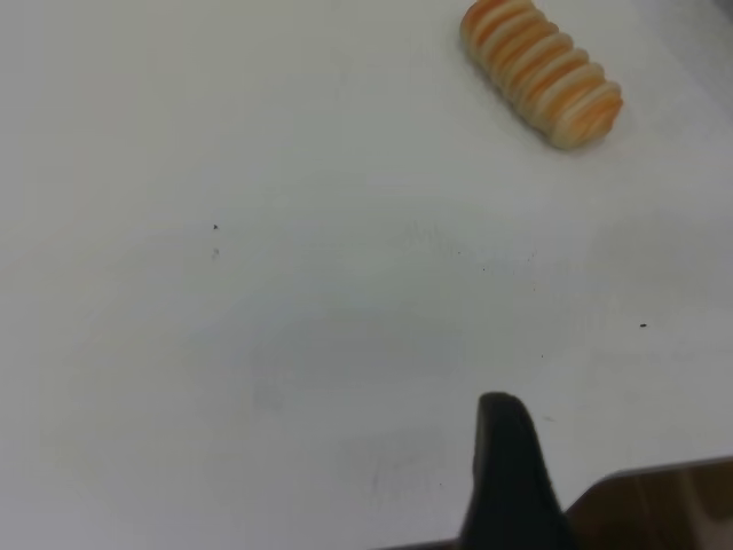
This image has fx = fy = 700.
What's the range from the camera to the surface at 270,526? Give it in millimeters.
400
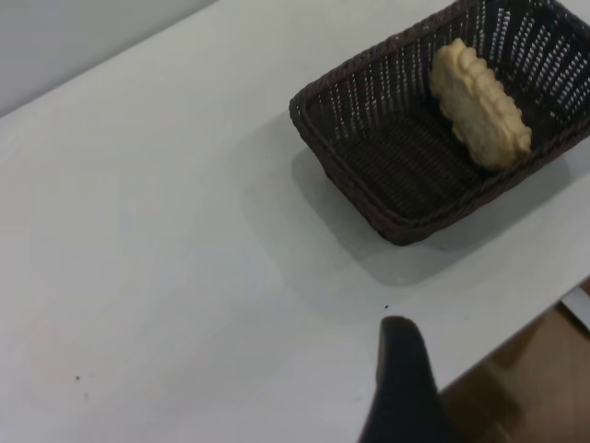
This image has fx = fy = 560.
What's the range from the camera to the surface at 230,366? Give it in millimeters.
515
